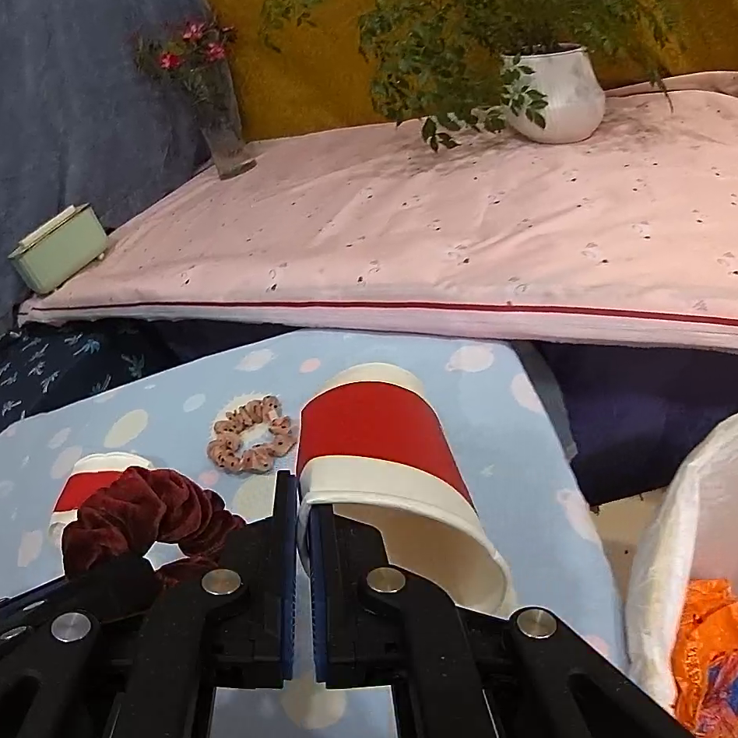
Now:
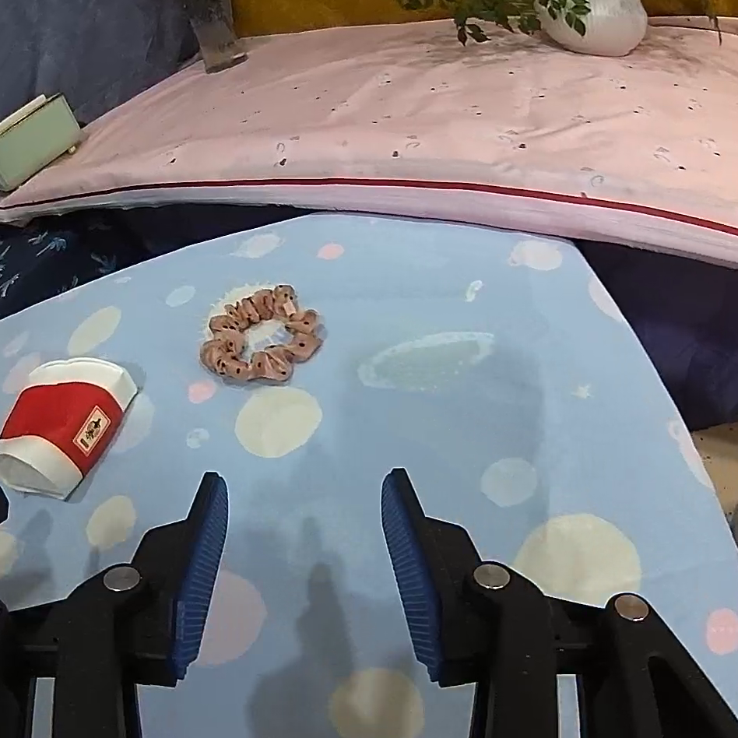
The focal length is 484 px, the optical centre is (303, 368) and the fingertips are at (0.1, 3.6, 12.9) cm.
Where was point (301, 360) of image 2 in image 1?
[280, 455]
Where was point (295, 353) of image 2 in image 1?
[275, 450]
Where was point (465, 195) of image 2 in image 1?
[415, 311]
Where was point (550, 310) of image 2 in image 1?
[473, 406]
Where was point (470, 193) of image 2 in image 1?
[418, 310]
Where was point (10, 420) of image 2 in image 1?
[61, 500]
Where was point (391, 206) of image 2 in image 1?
[359, 323]
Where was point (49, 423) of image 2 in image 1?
[93, 503]
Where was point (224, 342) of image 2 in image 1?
[224, 441]
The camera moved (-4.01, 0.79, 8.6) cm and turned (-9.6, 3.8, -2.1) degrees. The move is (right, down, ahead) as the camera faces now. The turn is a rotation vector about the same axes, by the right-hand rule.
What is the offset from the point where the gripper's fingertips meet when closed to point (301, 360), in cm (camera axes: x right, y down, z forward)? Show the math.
Same point in image 1: (280, 455)
Lens distortion: small
With the camera's turn undone = (280, 455) rotated by (9.6, -3.8, 2.1) degrees = (247, 372)
Parallax in x = 247 - 301 = -54 px
Pixels from centre = 247 - 303 = -56 px
Depth = (focal length × move right - pixels from centre × move ahead) / parallax = (484 × (-4.01) - (-56) × 8.6) / (-54) = (-1940.84 - (-481.6)) / (-54) = -1459.24 / (-54) = 27.0 cm
Right of the camera = (x - centre x) × depth / focal length = (301 - 303) × 27.0 / 484 = -0.1 cm
Down from the camera = (y - centre y) × depth / focal length = (360 - 368) × 27.0 / 484 = -0.4 cm
Offset = (right, down, depth) - fingertips = (-0.1, -0.4, 27.0) - (0.1, 3.6, 12.9) = (-0.2, -4.0, 14.1) cm
Would closing now pinch that exact spot? no
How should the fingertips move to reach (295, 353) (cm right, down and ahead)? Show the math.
Same point in image 1: (275, 450)
Lens distortion: small
With the camera's turn undone = (275, 450) rotated by (9.6, -3.8, 2.1) degrees = (242, 367)
Parallax in x = 242 - 295 = -53 px
Pixels from centre = 242 - 303 = -61 px
Depth = (focal length × move right - pixels from centre × move ahead) / parallax = (484 × (-4.01) - (-61) × 8.6) / (-53) = (-1940.84 - (-524.6)) / (-53) = -1416.24 / (-53) = 26.7 cm
Right of the camera = (x - centre x) × depth / focal length = (295 - 303) × 26.7 / 484 = -0.4 cm
Down from the camera = (y - centre y) × depth / focal length = (353 - 368) × 26.7 / 484 = -0.8 cm
Offset = (right, down, depth) - fingertips = (-0.4, -0.8, 26.7) - (0.1, 3.6, 12.9) = (-0.5, -4.4, 13.8) cm
Would closing now pinch that exact spot? no
